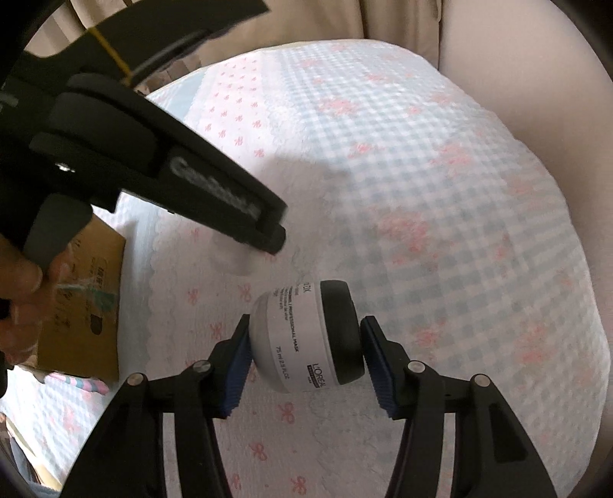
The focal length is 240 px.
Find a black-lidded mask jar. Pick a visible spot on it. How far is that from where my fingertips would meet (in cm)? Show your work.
Where the fingertips would meet: pixel (306, 323), depth ≈ 12.9 cm
Black-lidded mask jar: pixel (307, 337), depth ≈ 9.6 cm
Ahead = object depth − fingertip depth = 9.6 − 12.9 = -3.3 cm
Right of the fingertips ≈ 0.0 cm
Down from the fingertips ≈ -0.3 cm
Straight-line distance = √(ahead² + right² + down²) = √((-3.3)² + 0.0² + (-0.3)²) = 3.3 cm
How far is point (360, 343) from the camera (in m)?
0.102
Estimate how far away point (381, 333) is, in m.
0.098
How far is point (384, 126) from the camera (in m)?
0.226
